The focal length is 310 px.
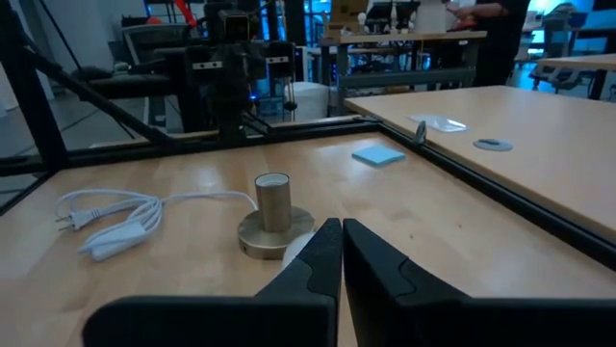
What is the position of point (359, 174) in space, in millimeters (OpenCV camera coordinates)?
(88, -1, 549)

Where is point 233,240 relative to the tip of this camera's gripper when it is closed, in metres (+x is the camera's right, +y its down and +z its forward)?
(-0.105, 0.063, 0.282)

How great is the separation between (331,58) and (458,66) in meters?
1.10

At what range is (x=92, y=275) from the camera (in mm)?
343

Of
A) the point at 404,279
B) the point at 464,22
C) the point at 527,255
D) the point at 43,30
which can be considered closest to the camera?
the point at 404,279

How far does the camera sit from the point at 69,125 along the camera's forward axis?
3.14 meters

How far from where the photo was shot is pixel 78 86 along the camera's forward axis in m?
0.61

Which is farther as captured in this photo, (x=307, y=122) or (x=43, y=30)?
(x=43, y=30)

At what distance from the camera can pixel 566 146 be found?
24.43 inches

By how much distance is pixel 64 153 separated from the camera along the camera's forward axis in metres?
0.64

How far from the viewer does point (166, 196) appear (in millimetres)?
512

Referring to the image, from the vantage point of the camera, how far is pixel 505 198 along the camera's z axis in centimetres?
43.1

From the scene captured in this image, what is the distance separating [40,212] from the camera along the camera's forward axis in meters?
0.48

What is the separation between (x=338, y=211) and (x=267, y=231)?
11.4cm

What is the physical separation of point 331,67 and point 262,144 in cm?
247.3

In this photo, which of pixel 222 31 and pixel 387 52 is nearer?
pixel 222 31

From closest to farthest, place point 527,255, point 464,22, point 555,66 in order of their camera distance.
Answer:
1. point 527,255
2. point 555,66
3. point 464,22

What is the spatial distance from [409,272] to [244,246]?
0.32 meters

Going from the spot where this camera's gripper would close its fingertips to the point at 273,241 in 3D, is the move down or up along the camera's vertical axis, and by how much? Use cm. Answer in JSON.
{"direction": "down", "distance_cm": 5.7}

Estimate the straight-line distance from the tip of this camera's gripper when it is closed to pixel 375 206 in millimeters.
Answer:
348

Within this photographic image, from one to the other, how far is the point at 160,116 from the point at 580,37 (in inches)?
161.22

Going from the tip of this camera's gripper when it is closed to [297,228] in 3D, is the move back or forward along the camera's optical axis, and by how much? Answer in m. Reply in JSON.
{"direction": "forward", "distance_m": 0.271}

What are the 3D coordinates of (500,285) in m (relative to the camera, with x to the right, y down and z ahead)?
(0.185, 0.107, 0.301)

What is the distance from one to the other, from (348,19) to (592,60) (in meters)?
1.44

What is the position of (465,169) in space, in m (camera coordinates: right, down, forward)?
(0.257, -0.010, 0.513)

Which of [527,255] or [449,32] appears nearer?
[527,255]

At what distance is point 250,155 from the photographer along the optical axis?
2.176 feet
